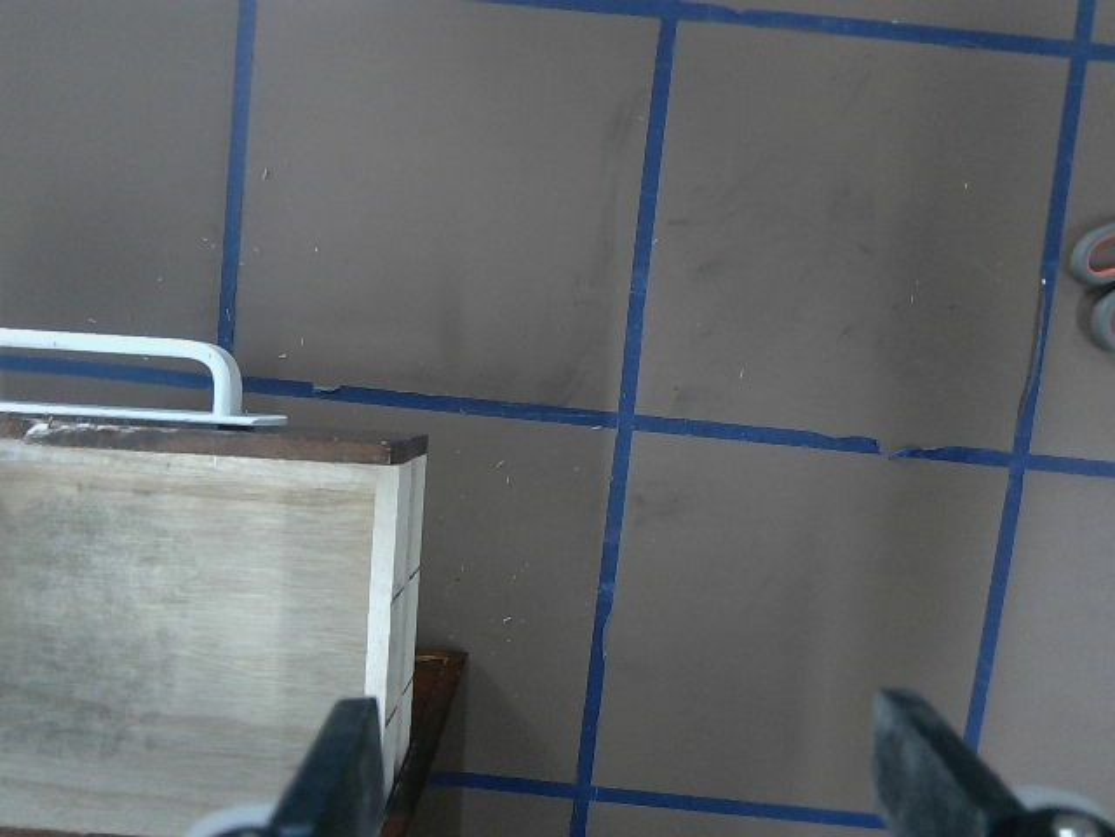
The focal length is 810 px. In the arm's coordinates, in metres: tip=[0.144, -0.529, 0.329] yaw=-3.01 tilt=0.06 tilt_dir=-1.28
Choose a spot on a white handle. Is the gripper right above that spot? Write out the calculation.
White handle: pixel (227, 410)
Spot straight below the gripper: (591, 491)
Offset right in the image ~ -0.153 m
Offset up in the image ~ 0.059 m
Image right, in the arm's axes = (cos(yaw), sin(yaw)) = (cos(-3.01), sin(-3.01)) = (-0.991, -0.131)
Image up, in the arm's axes = (-sin(yaw), cos(yaw)) = (0.131, -0.991)
Move = offset right * image right + offset up * image up = -0.153 * (-0.991, -0.131) + 0.059 * (0.131, -0.991) = (0.159, -0.038) m
Goal = tip + move = (0.144, -0.529) + (0.159, -0.038) = (0.303, -0.567) m
Length of the move = sqrt(0.159**2 + (-0.038)**2) = 0.163 m
Lined up (within 0.02 m)? 0.163 >= 0.02, so no
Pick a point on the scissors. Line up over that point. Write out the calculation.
Scissors: pixel (1086, 262)
Spot straight below the gripper: (591, 491)
Offset right in the image ~ 0.289 m
Offset up in the image ~ 0.128 m
Image right, in the arm's axes = (cos(yaw), sin(yaw)) = (cos(-3.01), sin(-3.01)) = (-0.991, -0.131)
Image up, in the arm's axes = (-sin(yaw), cos(yaw)) = (0.131, -0.991)
Move = offset right * image right + offset up * image up = 0.289 * (-0.991, -0.131) + 0.128 * (0.131, -0.991) = (-0.270, -0.165) m
Goal = tip + move = (0.144, -0.529) + (-0.270, -0.165) = (-0.126, -0.694) m
Length of the move = sqrt((-0.270)**2 + (-0.165)**2) = 0.316 m
Lined up before moving (within 0.02 m)? 0.316 >= 0.02, so no
